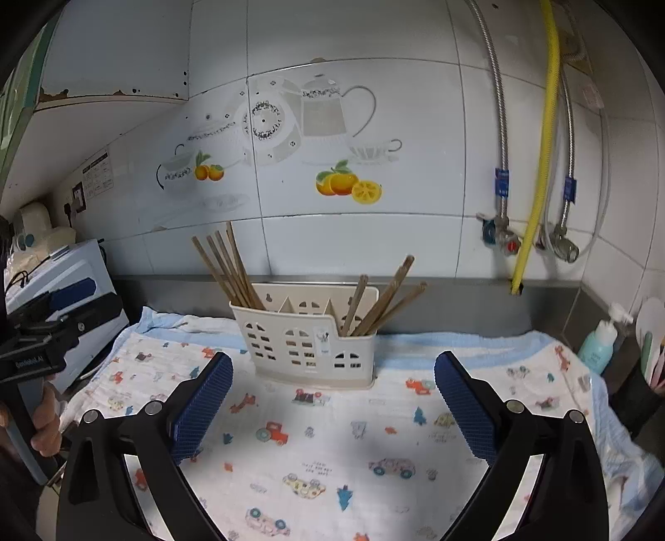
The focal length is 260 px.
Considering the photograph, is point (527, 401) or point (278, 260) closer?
point (527, 401)

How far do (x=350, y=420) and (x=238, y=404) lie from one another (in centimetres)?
16.9

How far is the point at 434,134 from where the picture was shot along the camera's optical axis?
307 mm

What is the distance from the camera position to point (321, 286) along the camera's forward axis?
352 mm

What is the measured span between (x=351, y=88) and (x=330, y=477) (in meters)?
0.515

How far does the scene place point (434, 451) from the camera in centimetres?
25.1

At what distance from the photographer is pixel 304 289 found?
35.9cm

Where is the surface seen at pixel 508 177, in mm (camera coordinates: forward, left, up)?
(280, -253, 151)

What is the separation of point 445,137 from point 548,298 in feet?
1.168

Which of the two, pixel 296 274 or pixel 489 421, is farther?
pixel 296 274

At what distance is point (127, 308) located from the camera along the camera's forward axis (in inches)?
22.17

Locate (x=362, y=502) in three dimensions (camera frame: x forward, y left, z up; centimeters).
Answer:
(20.5, -3.4, -24.4)

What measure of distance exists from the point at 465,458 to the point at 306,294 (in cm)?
31.5

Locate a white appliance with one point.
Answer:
(82, 264)

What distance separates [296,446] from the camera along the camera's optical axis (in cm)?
27.9

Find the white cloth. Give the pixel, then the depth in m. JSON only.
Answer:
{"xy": [333, 449], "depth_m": 0.273}

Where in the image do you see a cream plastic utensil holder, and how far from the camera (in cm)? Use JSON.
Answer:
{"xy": [307, 341], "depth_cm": 32.1}

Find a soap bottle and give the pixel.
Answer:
[598, 339]

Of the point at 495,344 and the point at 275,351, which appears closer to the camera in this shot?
the point at 275,351

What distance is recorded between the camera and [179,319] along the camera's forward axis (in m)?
0.499

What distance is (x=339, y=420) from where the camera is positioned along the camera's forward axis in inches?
12.32
